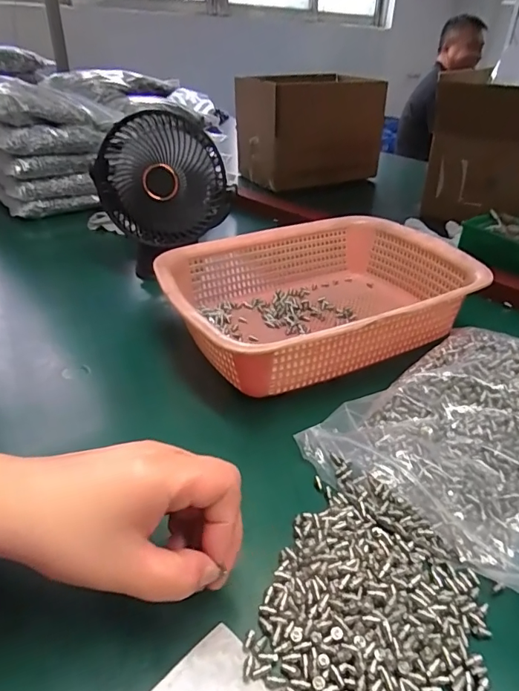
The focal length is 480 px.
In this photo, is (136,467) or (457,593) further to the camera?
(457,593)

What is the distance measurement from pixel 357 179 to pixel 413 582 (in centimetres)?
92.0

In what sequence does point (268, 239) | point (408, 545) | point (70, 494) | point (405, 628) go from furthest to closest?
point (268, 239)
point (408, 545)
point (405, 628)
point (70, 494)

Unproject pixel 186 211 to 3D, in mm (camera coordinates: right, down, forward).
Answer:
(-92, -170, 616)

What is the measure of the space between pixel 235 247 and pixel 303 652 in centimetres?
40.4

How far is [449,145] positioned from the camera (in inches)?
31.30

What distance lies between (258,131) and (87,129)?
40.2 cm

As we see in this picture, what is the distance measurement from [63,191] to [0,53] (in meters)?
0.724

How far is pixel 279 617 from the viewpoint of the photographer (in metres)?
0.259

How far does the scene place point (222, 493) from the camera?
23.5cm

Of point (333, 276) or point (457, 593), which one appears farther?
point (333, 276)

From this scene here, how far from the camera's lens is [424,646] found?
0.799 ft

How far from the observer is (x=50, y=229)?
0.826 m

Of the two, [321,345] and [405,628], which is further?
[321,345]

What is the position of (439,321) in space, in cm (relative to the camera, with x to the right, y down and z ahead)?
(17.3, -2.3, 46.0)

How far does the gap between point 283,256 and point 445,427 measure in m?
0.297

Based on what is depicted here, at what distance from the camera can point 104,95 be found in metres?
0.872

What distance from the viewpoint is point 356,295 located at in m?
0.594

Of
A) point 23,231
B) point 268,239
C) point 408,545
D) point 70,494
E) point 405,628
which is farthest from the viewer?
point 23,231

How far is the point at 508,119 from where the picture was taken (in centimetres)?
71.9

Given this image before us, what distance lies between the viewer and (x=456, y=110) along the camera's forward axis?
0.749 metres

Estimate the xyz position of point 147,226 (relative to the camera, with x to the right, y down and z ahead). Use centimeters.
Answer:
(-14.3, -15.1, 62.1)

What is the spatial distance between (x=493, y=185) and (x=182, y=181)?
558 millimetres
